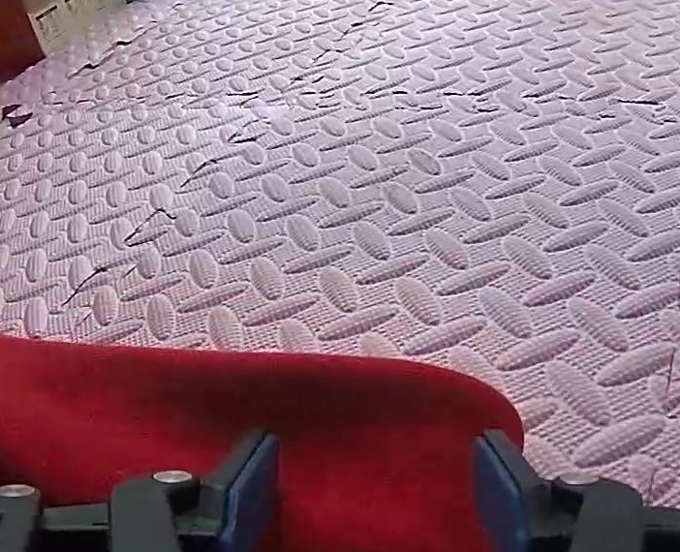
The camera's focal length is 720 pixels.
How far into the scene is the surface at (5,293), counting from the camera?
I'd say 37.6 cm.
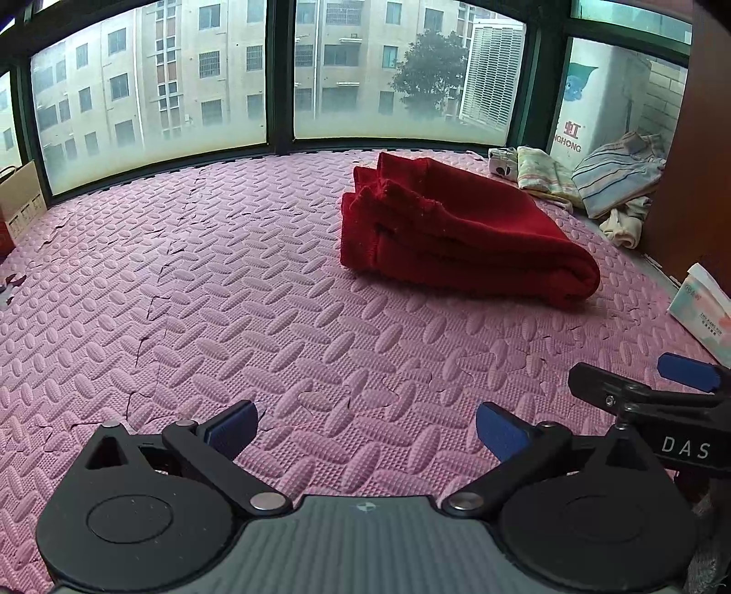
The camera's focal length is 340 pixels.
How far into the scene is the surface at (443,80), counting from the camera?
I'd say 62.4 cm.
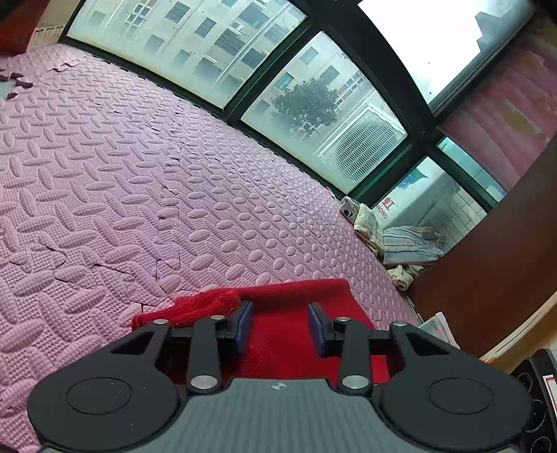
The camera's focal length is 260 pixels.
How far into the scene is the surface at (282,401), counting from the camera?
I'd say 5.3 cm.
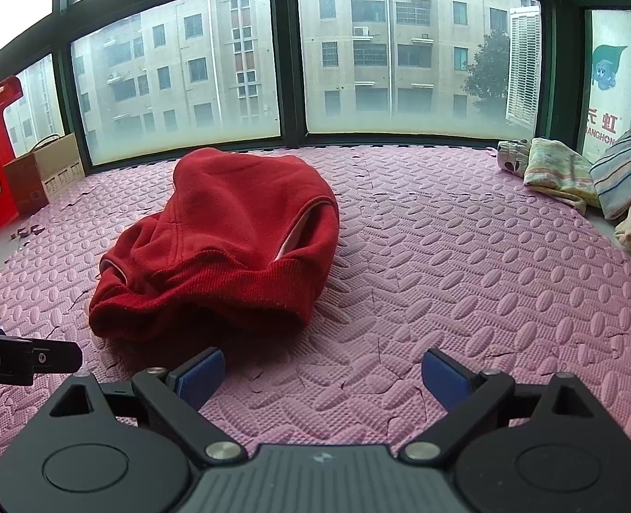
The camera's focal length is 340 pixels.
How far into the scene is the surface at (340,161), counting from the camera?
I'd say 58.0 cm.
